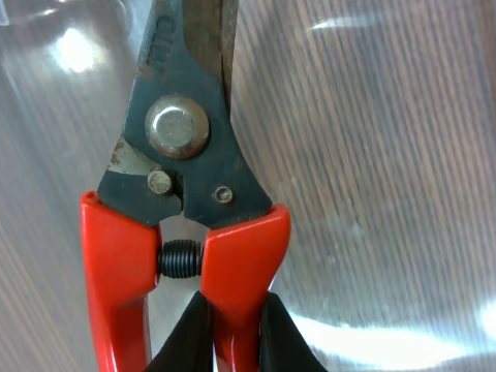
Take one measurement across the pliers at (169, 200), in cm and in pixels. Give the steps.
Actual span ~ 4.1 cm
Opposite edges: (81, 220), (256, 181)
Apparent span = sqrt((256 - 81)**2 + (220 - 181)**2) = 179 px
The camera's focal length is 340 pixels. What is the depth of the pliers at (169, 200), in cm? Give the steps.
Depth = focal length * actual span / apparent span = 340 * 4.1 / 179 = 7.8 cm
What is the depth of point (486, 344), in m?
0.12
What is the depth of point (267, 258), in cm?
8.0
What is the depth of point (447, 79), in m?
0.10
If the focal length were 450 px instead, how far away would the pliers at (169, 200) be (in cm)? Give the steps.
Depth = focal length * actual span / apparent span = 450 * 4.1 / 179 = 10.3 cm
